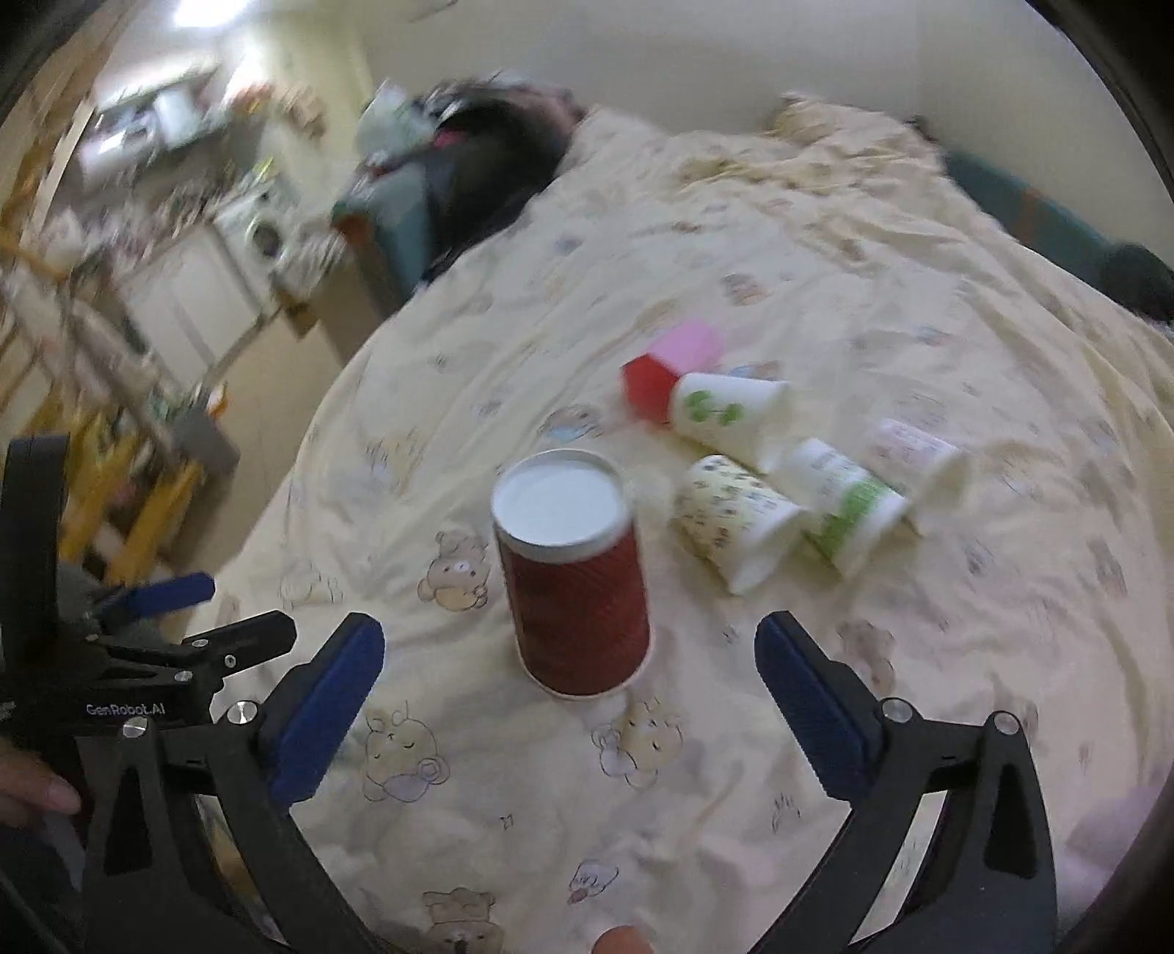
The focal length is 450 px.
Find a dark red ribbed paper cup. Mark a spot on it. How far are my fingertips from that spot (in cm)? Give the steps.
Where the fingertips would meet: pixel (573, 612), depth ≈ 12.9 cm
Dark red ribbed paper cup: pixel (564, 525), depth ≈ 17.6 cm
Ahead = object depth - fingertip depth = 17.6 - 12.9 = 4.7 cm
Right of the fingertips ≈ -0.3 cm
Down from the fingertips ≈ -2.2 cm
Straight-line distance = √(ahead² + right² + down²) = √(4.7² + (-0.3)² + (-2.2)²) = 5.2 cm
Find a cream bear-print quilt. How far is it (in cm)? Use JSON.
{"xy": [486, 813], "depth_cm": 20.2}
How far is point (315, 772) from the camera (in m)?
0.065
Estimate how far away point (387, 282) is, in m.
0.565
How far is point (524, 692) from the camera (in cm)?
24.9
